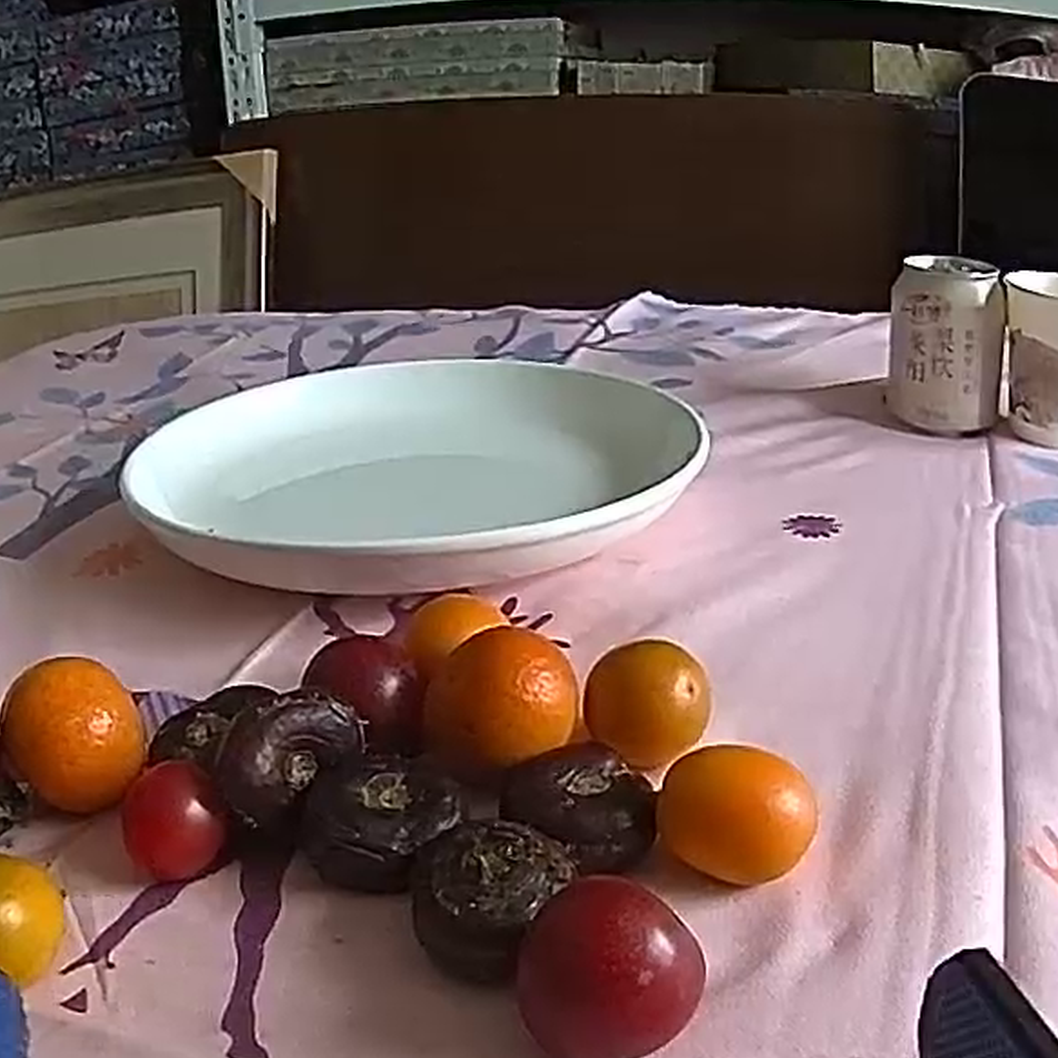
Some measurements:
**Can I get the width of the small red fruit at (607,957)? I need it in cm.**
The small red fruit at (607,957) is roughly 3.9 cm across.

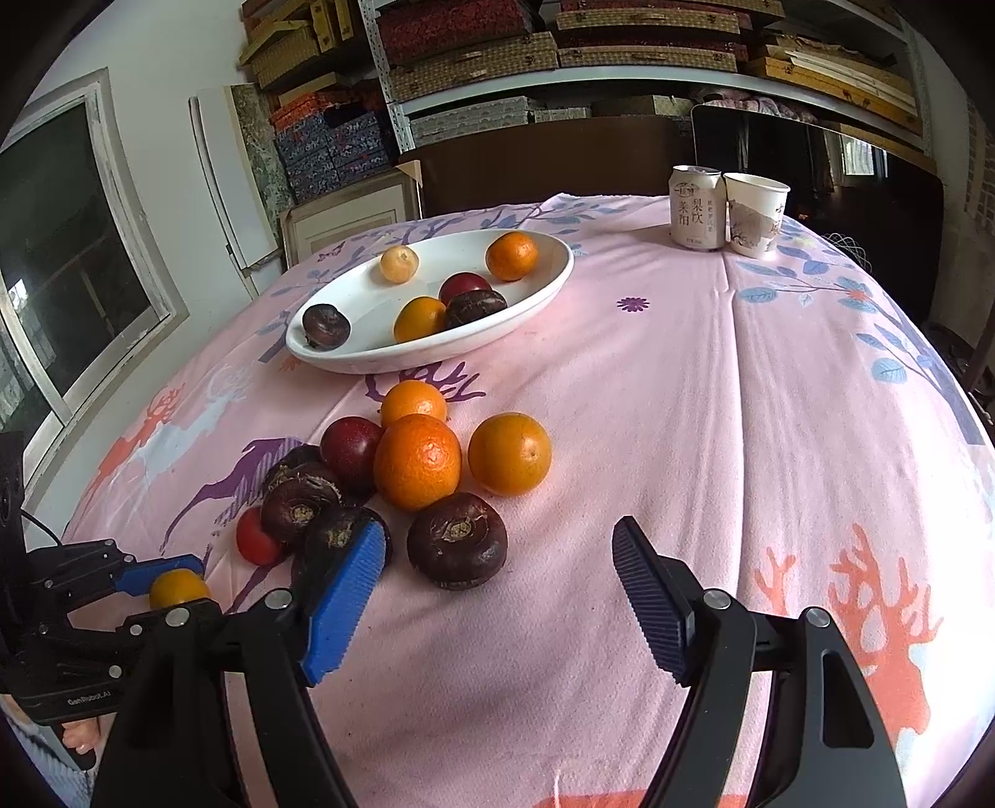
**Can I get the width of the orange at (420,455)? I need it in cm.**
The orange at (420,455) is roughly 3.8 cm across.

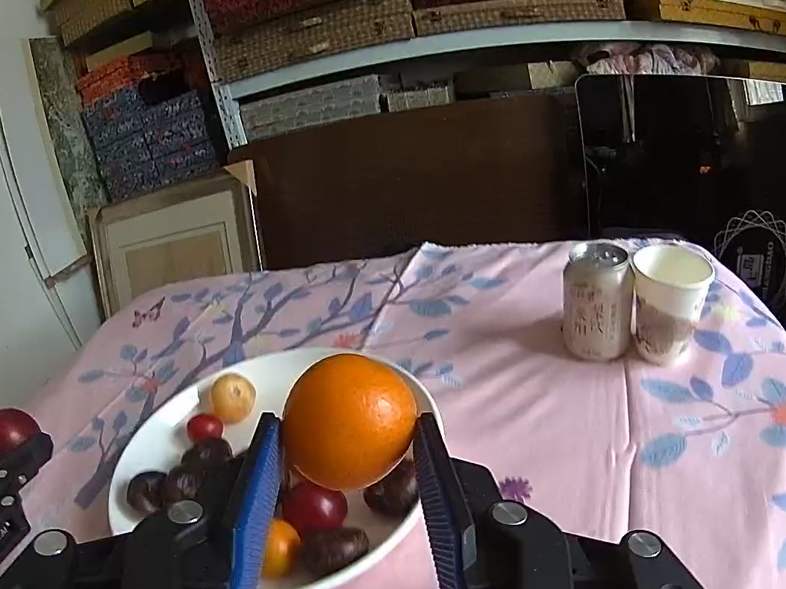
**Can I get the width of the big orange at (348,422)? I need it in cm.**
The big orange at (348,422) is roughly 3.4 cm across.

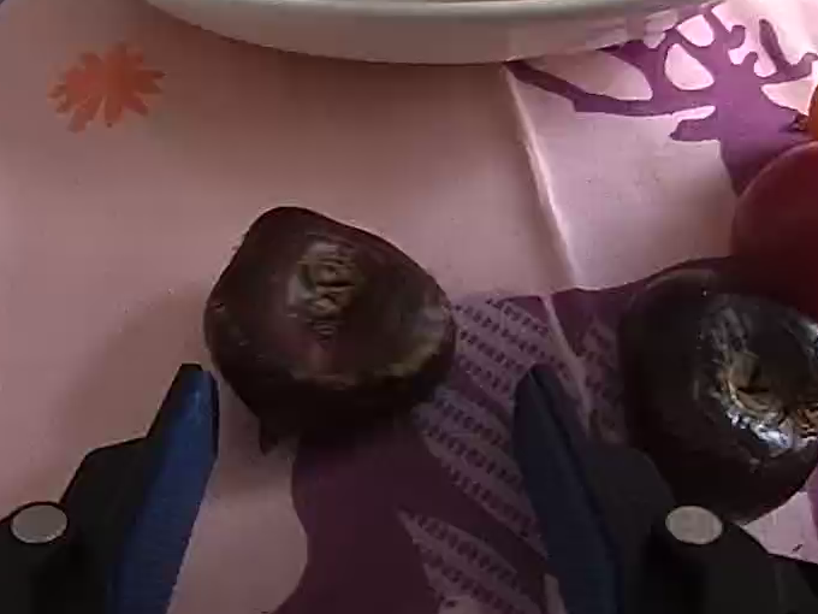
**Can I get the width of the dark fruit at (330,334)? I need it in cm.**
The dark fruit at (330,334) is roughly 3.8 cm across.

